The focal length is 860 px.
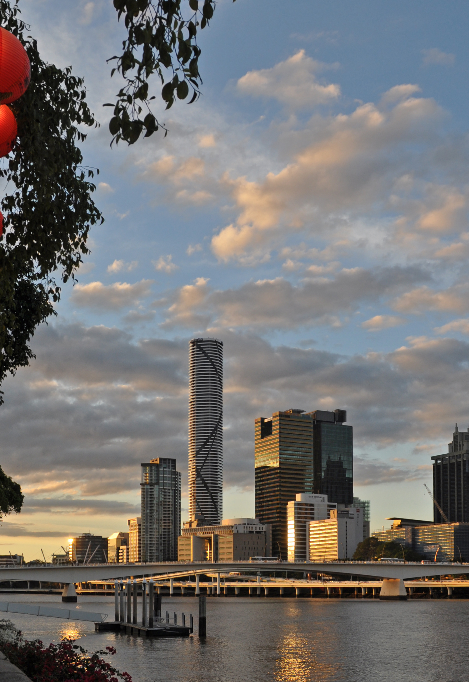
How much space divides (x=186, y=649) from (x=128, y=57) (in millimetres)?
60134

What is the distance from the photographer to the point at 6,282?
1200 cm

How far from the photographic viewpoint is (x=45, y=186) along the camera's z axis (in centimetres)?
1103

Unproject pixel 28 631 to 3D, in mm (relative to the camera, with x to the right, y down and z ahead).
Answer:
(-17106, 24099, 72266)

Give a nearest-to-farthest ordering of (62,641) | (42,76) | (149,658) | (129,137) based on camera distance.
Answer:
(129,137)
(42,76)
(62,641)
(149,658)

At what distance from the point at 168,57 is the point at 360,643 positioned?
61415mm

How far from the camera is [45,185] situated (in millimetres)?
11000

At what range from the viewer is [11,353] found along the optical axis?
58.5 feet

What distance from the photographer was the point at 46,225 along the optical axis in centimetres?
1188

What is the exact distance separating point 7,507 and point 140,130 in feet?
143

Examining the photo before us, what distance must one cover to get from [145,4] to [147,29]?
0.17m

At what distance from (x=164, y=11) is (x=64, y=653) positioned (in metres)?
14.4

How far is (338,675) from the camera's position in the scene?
44308 mm

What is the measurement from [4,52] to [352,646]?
5782 cm

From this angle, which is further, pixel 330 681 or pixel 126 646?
pixel 126 646

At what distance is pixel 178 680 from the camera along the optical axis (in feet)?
138

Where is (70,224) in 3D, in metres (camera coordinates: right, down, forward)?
(-2.24, -1.60, 11.86)

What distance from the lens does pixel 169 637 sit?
72.2m

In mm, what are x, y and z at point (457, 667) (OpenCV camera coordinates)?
(12257, 17920, 47361)

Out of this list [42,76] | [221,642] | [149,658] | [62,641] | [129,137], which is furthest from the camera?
[221,642]

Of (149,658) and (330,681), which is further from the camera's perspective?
(149,658)

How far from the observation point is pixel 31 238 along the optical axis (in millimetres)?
12031

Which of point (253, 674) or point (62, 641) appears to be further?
point (253, 674)
